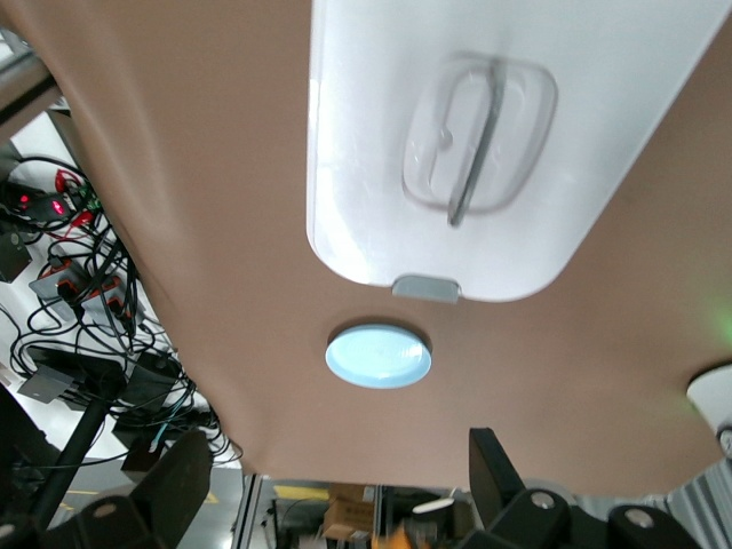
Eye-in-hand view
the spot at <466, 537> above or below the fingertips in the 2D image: Below.
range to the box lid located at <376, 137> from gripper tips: 228 millimeters.
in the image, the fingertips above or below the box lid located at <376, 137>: Below.
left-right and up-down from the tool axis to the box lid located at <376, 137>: Right 19 millimeters, then up 142 millimeters.
